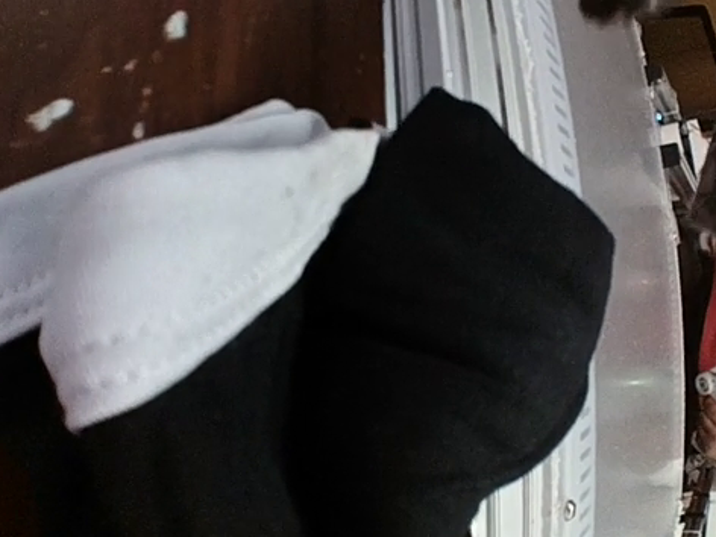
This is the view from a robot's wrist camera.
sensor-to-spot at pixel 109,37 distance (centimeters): 8
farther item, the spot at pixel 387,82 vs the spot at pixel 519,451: spot at pixel 387,82
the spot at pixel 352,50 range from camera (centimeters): 13
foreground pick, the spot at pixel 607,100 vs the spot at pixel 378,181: spot at pixel 378,181
